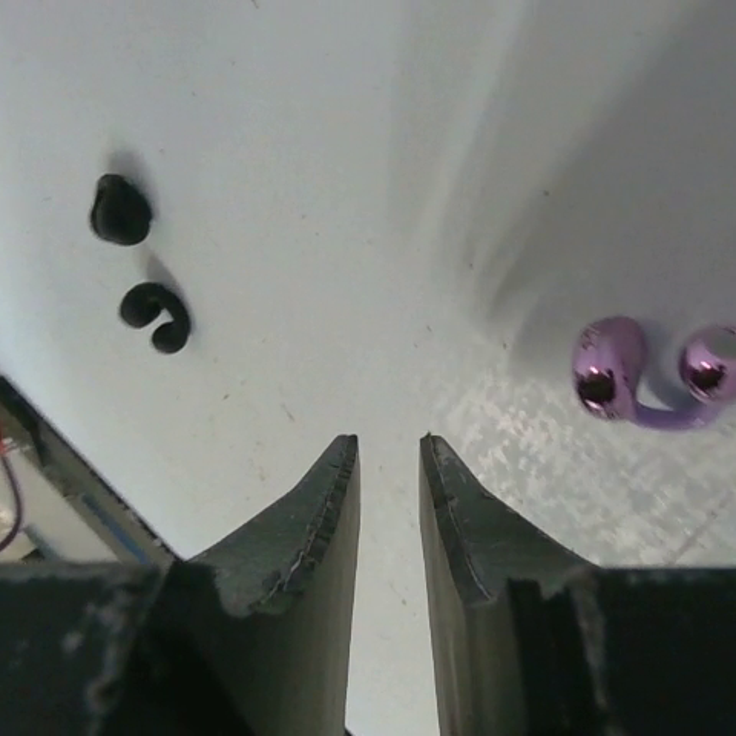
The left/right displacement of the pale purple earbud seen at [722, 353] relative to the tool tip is 5 centimeters right.
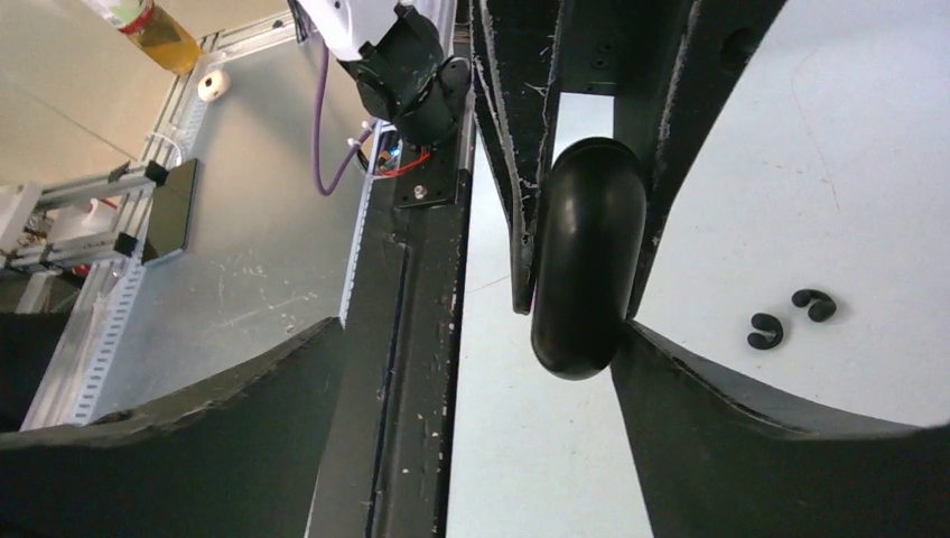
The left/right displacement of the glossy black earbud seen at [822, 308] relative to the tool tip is 24 centimeters right.
